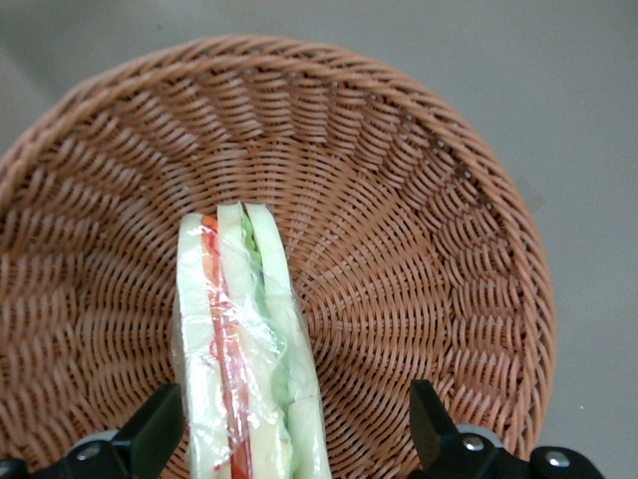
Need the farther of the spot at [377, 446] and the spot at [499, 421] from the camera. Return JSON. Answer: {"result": "spot at [377, 446]"}
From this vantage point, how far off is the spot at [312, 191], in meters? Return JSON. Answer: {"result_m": 0.224}
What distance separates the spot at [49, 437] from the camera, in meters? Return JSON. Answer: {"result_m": 0.199}
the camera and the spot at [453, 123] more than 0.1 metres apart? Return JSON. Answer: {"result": true}
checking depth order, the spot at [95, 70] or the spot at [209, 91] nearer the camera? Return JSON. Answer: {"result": "spot at [209, 91]"}
